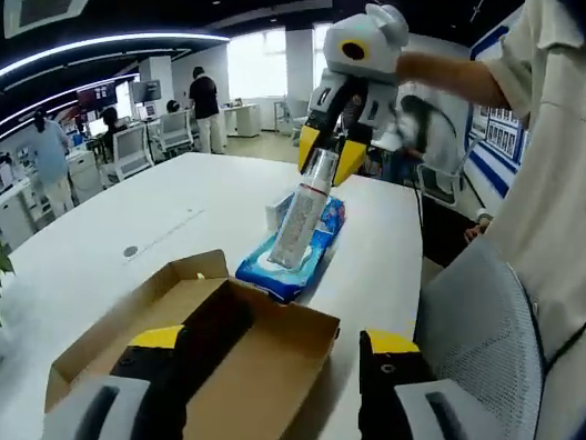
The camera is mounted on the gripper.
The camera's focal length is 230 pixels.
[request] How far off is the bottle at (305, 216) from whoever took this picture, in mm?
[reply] 220 millimeters
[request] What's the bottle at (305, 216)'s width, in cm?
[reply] 3.0 centimeters
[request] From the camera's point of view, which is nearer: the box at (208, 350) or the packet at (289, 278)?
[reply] the box
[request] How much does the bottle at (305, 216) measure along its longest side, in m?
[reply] 0.122 meters
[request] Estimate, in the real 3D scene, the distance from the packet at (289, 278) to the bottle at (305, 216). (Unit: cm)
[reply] 17.4 centimeters
